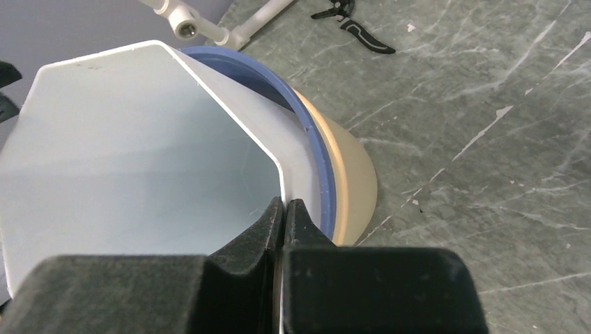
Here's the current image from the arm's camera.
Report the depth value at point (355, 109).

48.1 centimeters or so.

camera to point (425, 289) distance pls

Depth: 3.1 centimeters.

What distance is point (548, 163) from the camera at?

Looks like 37.1 centimeters.

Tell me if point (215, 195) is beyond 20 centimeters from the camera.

Yes

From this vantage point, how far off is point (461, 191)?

41.1 centimeters from the camera.

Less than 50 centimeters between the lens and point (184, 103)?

Yes

